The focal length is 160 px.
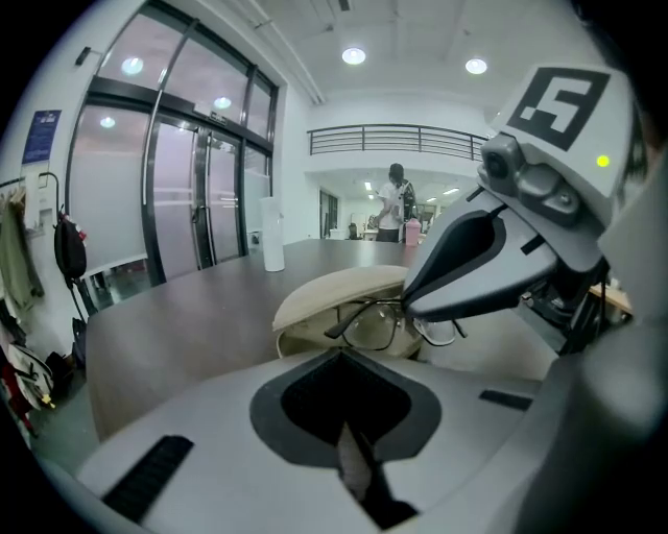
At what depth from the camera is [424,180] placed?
3610 mm

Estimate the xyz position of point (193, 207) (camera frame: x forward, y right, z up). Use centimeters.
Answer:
(164.7, -194.9, 83.4)

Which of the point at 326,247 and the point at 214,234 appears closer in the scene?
the point at 326,247

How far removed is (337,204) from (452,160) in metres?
4.049

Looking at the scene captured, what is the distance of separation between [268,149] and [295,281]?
357.2 cm

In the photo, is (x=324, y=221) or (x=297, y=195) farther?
(x=324, y=221)

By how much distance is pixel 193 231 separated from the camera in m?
1.726

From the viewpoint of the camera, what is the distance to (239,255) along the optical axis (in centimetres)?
258.4

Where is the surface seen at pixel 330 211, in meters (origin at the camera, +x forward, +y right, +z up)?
(5.497, -0.201, 2.046)

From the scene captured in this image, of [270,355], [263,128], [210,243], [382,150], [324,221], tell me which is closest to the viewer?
[270,355]

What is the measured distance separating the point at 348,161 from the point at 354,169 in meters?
0.251

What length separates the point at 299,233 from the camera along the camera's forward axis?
3824 millimetres

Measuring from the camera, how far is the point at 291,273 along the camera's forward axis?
0.407 metres

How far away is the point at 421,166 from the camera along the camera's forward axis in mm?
2967

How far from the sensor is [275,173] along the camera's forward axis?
2878 millimetres

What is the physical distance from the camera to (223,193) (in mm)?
2059

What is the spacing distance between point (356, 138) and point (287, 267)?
417.9cm

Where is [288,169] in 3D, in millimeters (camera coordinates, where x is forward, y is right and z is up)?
(3008, -1021, 2127)

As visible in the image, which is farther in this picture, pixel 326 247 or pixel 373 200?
pixel 373 200

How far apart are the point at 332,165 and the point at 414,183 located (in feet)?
7.750

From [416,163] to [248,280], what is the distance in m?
4.111

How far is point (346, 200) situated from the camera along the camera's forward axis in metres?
5.784

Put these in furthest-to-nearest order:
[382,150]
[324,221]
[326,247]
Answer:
[324,221] → [382,150] → [326,247]
